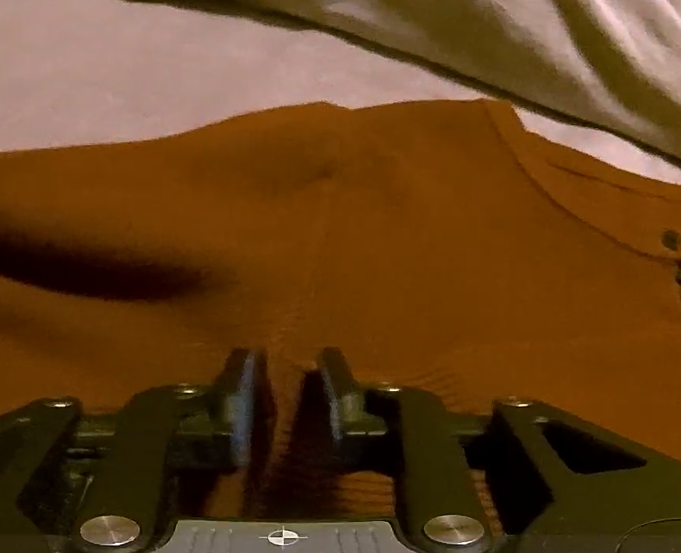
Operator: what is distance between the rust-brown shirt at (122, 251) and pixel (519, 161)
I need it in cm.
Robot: Approximately 20.7 cm
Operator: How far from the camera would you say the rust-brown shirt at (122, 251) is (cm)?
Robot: Approximately 17.1 cm
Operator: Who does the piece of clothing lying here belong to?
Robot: Can't tell from the photo.
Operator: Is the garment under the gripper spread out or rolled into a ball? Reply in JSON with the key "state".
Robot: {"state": "spread out"}
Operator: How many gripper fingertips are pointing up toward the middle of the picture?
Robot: There are two gripper fingertips.
